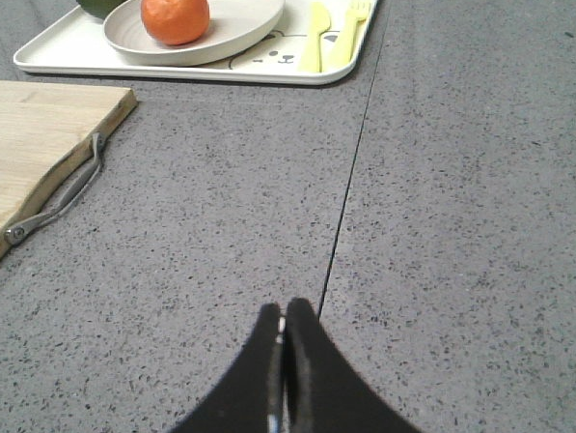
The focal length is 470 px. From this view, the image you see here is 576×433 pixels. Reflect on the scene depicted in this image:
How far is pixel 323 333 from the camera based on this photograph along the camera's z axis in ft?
0.314

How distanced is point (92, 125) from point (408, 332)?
29.7 cm

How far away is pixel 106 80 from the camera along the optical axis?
47.8cm

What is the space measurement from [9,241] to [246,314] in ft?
0.570

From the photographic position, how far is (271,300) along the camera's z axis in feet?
0.885

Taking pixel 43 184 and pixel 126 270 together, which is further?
pixel 43 184

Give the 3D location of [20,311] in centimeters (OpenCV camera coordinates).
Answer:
(-15.9, 5.6, 28.4)

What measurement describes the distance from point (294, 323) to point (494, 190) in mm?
254

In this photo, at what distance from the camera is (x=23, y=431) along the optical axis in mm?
232

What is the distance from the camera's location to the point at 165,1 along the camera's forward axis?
0.465 meters

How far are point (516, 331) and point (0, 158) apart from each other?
378 mm

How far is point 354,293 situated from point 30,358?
181 millimetres

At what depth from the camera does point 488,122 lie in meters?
0.364

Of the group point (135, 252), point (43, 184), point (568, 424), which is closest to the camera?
point (568, 424)

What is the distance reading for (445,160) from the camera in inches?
13.28

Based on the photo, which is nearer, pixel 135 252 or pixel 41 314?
pixel 41 314

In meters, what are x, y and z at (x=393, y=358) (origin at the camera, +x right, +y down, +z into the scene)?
(0.052, 0.070, 0.239)

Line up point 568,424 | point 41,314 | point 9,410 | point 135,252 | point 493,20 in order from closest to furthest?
point 568,424
point 9,410
point 41,314
point 135,252
point 493,20

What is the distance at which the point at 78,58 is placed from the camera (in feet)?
1.680

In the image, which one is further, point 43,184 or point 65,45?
point 65,45

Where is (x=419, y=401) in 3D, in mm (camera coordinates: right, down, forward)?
(60, 85, 222)

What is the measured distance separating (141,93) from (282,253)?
0.253 metres

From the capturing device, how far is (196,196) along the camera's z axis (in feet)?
1.113
